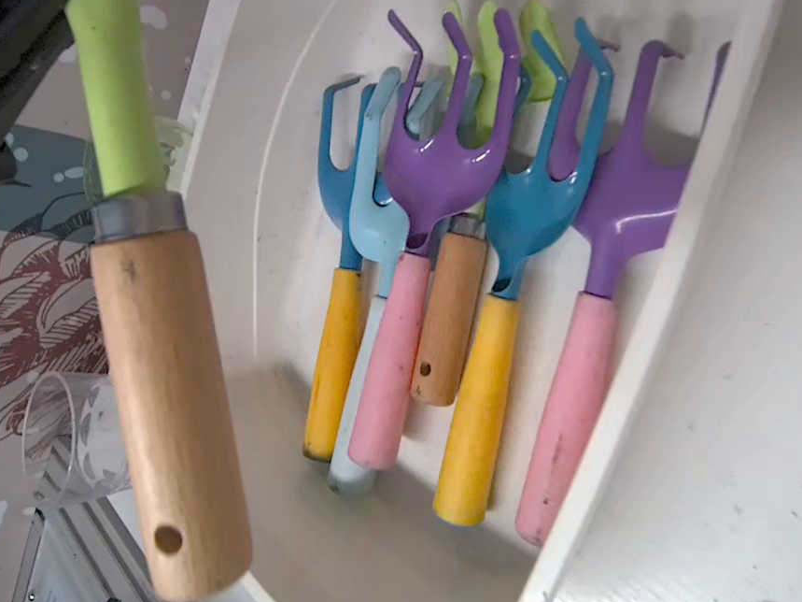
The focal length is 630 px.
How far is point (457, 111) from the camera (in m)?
0.311
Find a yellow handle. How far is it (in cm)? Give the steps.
Location: (471, 450)
Opposite edges: (456, 523), (505, 299)
Apparent span = √((505 − 456)² + (523 − 299)²) = 229 px
Real span ≈ 9.8 cm
Depth = focal length × real span / apparent span = 630 × 9.8 / 229 = 27.0 cm
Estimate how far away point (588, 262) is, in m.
0.283
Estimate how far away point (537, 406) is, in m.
0.294
